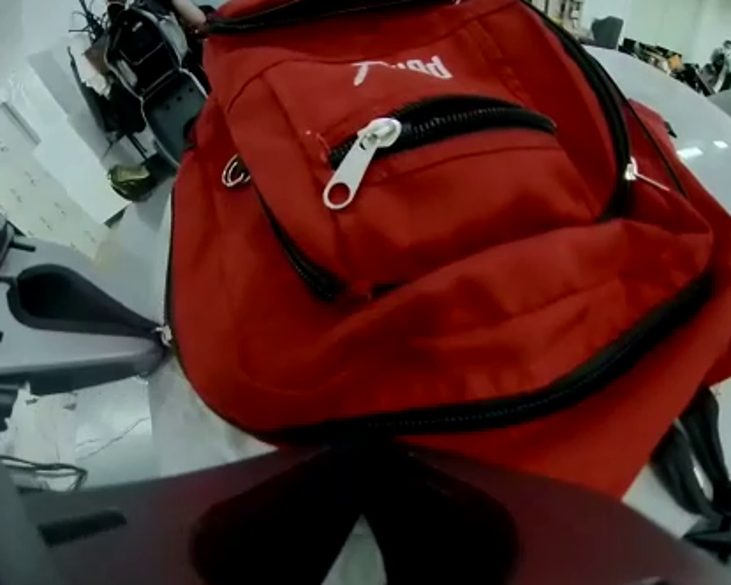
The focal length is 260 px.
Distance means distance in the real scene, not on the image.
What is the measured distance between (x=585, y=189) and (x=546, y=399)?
0.12 meters

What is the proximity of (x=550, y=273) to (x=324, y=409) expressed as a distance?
0.10 meters

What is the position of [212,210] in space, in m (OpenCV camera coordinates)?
(-0.107, -0.058, 0.168)

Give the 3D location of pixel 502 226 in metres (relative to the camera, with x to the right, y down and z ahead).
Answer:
(0.057, -0.028, 0.103)

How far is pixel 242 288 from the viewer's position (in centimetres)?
13.4

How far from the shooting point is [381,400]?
0.297 feet

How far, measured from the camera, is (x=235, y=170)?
181mm

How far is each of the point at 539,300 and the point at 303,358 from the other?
9.0cm

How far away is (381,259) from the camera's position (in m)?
0.10

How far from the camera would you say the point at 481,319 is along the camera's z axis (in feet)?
0.29

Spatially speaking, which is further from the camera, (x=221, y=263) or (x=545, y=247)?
(x=221, y=263)

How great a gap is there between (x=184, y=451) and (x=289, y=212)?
0.14 metres

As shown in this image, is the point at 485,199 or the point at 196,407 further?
the point at 196,407

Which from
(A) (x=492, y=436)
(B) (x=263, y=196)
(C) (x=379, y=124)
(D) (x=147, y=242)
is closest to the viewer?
(A) (x=492, y=436)

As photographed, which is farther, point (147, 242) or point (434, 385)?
point (147, 242)

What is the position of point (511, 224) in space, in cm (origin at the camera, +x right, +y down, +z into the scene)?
(6.2, -2.9, 10.4)

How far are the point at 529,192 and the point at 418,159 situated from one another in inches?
2.04

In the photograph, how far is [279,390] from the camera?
9.1 cm

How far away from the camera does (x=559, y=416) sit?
79 millimetres

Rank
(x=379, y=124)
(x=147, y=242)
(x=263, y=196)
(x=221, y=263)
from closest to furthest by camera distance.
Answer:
(x=379, y=124) → (x=263, y=196) → (x=221, y=263) → (x=147, y=242)

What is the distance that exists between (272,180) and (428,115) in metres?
0.08

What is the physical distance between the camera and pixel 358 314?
89 mm

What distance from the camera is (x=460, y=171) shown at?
0.10m
